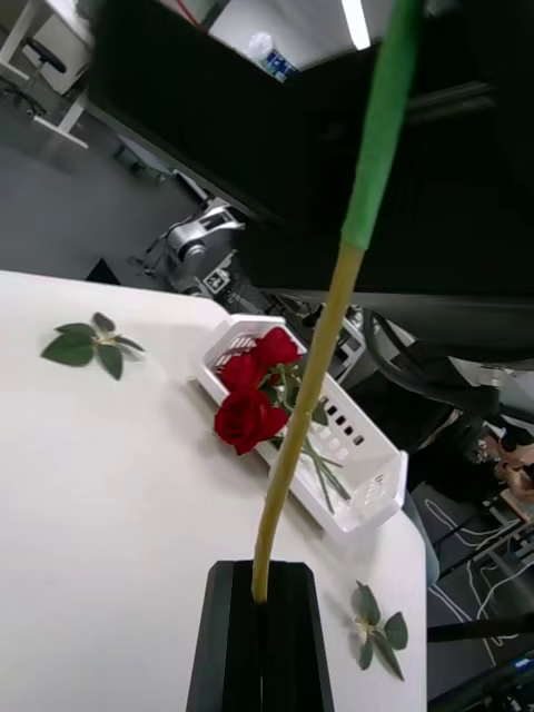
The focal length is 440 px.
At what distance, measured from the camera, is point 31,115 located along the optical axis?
359.2 cm

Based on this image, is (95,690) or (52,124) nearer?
(95,690)

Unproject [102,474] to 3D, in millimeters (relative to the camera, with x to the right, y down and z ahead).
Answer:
(-154, 113, 413)

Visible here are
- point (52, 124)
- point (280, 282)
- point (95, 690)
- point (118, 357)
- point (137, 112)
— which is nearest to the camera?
point (137, 112)

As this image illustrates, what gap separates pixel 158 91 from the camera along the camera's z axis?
0.09m

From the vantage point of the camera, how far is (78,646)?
0.949ft

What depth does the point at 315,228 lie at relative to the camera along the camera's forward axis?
113 millimetres

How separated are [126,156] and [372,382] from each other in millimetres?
4720

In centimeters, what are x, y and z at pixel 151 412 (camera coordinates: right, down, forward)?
(-14.0, 7.0, 54.3)

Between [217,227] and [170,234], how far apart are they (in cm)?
22.2

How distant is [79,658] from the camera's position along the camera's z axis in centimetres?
28.5

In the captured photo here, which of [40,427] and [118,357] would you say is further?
[118,357]

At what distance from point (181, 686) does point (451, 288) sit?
0.36 metres

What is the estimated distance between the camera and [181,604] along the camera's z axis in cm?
37.2

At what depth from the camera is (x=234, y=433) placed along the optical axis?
58.3cm

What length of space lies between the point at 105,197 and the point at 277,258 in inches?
150.51

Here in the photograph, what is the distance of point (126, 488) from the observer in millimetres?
422

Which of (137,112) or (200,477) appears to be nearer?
(137,112)

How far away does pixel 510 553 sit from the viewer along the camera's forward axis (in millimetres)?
3580

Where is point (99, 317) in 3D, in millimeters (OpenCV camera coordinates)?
(-230, -54, 607)

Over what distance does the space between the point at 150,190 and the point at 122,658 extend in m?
5.00

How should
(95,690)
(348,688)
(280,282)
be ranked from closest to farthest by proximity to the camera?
(280,282) < (95,690) < (348,688)

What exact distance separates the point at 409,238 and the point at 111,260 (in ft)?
7.91
